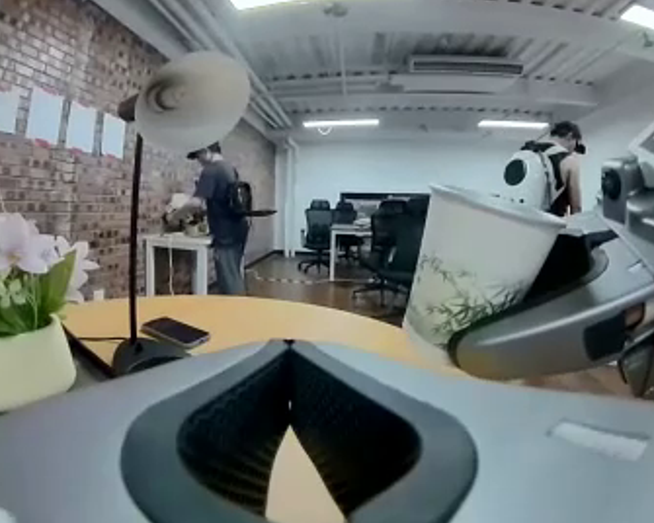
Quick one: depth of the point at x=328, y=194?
The point at x=328, y=194 sits about 5.06 m away.
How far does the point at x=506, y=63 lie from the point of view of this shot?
Roughly 2.62 m.
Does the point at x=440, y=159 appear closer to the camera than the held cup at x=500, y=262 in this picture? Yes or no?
no
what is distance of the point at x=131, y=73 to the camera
I'd estimate 1.54 m.
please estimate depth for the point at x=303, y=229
Roughly 5.08 m.
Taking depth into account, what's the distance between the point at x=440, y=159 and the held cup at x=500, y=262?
Close to 5.20 m.
